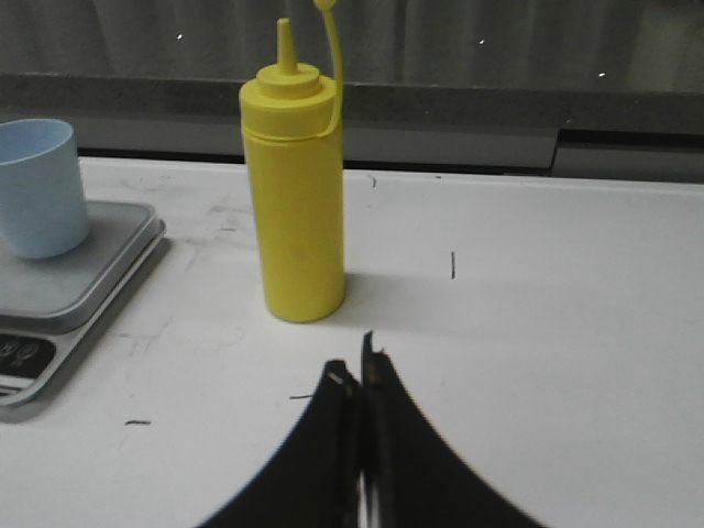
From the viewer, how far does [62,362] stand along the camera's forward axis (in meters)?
0.349

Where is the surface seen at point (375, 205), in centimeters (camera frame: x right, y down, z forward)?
(2.7, -4.6, 53.7)

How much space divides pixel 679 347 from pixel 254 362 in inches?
11.43

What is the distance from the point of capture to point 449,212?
52.3cm

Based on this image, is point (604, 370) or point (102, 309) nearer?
point (604, 370)

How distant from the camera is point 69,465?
0.307 meters

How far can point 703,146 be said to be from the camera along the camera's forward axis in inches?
21.33

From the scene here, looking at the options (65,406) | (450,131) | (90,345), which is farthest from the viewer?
(450,131)

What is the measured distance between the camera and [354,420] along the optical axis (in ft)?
0.293

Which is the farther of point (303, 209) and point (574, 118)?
point (574, 118)

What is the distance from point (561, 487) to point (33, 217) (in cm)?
37.4

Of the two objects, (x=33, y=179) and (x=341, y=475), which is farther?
(x=33, y=179)

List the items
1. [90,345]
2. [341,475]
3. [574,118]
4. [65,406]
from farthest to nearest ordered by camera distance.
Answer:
[574,118]
[90,345]
[65,406]
[341,475]

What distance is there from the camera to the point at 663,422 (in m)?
0.323

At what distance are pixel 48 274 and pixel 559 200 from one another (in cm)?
45.1

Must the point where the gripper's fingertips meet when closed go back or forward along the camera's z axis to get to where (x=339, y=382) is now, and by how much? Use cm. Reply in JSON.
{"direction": "back", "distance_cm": 1.7}

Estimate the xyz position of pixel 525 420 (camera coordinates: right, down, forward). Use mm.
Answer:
(106, 101, 326)

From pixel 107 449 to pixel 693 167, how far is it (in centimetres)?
57.9

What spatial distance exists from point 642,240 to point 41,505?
484 mm

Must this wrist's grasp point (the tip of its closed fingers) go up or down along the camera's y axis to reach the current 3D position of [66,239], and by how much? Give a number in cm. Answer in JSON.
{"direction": "up", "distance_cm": 4.1}

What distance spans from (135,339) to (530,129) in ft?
1.365

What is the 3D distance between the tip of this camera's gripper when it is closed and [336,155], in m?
0.231

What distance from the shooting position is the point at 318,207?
342 mm

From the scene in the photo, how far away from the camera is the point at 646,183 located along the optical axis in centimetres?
55.8

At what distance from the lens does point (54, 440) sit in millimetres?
321

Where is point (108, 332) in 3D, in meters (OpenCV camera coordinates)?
(-0.174, 0.059, 0.395)

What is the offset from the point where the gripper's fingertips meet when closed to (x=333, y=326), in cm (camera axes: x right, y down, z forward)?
(-1.4, 2.3, 28.1)
